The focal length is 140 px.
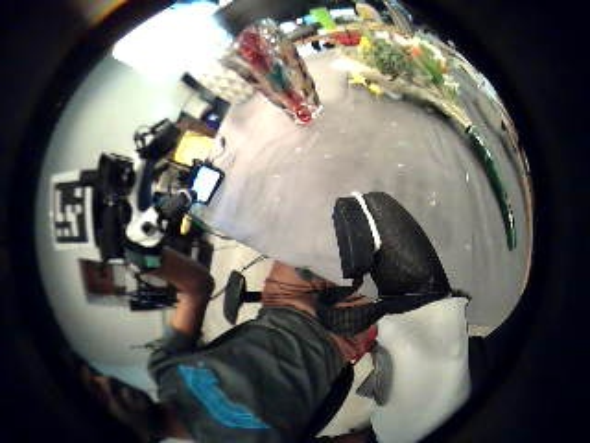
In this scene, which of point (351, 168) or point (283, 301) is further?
point (283, 301)

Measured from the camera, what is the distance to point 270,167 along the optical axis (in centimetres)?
30.8

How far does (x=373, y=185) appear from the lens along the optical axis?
183 mm

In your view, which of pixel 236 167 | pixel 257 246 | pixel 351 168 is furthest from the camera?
pixel 236 167

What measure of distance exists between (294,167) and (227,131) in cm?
46.0

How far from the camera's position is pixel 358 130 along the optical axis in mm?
204

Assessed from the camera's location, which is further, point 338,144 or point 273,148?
point 273,148

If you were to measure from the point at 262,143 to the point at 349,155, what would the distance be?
0.24 meters

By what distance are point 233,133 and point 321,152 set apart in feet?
1.38

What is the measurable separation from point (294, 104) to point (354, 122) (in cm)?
12.0

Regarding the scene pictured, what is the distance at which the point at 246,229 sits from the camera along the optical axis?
31.2cm

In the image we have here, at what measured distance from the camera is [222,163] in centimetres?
45.5

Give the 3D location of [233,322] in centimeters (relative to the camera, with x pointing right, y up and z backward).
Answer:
(-20.1, -35.1, -47.2)

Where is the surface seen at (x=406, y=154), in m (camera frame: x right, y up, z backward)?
(0.185, 0.118, -0.156)

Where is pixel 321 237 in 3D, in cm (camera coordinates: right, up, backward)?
(5.6, -0.9, -21.5)

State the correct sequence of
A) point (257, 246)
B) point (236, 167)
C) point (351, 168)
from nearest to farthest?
point (351, 168)
point (257, 246)
point (236, 167)

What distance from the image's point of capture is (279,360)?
0.739ft

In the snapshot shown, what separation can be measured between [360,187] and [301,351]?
1.134ft

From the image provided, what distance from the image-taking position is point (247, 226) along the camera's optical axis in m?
0.31

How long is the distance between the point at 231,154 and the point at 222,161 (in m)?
0.05

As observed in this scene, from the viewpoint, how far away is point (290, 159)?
0.912 ft

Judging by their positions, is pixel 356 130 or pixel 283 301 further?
pixel 283 301

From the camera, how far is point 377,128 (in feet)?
0.60
